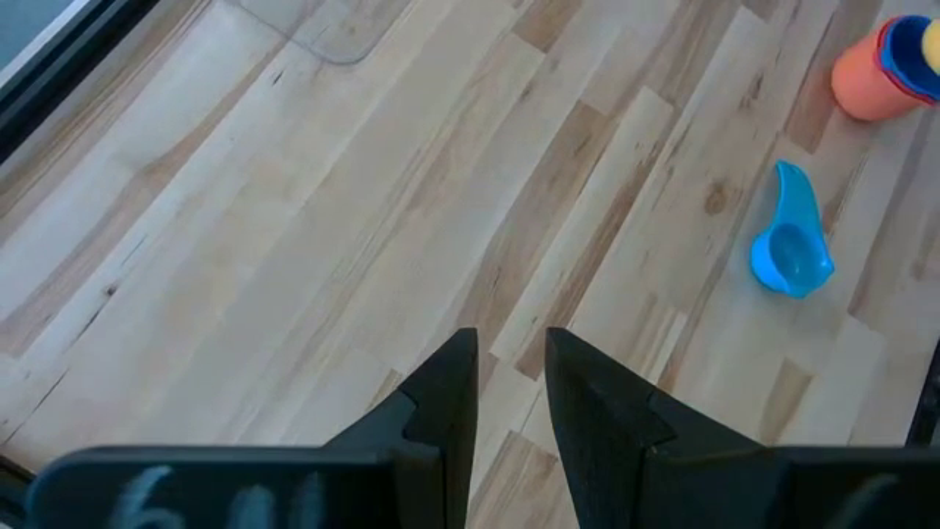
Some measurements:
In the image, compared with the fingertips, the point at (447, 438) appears lower.
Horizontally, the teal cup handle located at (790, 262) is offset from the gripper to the right.
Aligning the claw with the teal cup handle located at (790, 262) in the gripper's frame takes 260 mm to the right and 77 mm down.
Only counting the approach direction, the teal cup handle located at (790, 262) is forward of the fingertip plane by 285 mm.
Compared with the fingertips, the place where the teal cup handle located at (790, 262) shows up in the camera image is higher.
